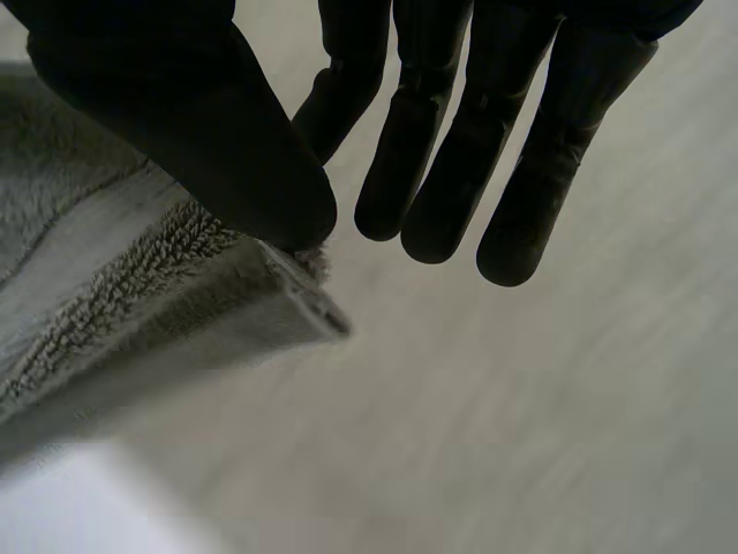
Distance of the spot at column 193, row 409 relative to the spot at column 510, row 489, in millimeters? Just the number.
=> 396
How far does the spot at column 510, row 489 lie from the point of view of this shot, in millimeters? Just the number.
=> 520
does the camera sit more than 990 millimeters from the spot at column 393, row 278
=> Nope
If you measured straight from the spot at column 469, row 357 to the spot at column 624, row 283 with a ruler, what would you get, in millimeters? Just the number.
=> 205
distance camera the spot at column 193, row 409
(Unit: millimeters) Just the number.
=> 573
